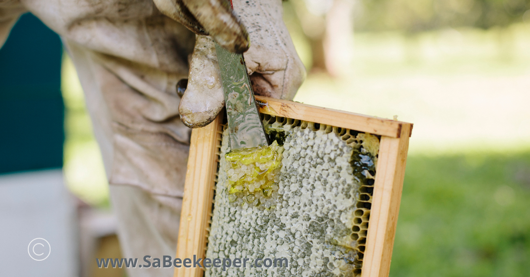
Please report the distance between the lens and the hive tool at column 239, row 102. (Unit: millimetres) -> Around 369 mm.
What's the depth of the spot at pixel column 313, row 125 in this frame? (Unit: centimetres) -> It's roughly 36.9 cm from the lens.
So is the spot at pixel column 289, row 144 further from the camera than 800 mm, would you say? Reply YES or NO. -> NO.
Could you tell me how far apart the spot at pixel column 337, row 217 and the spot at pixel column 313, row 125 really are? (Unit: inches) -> Just about 3.1 in.
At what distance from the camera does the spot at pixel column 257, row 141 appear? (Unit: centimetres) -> I'd say 37.3 cm.
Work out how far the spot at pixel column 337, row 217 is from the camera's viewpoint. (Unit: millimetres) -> The camera is 363 mm from the spot at pixel column 337, row 217.
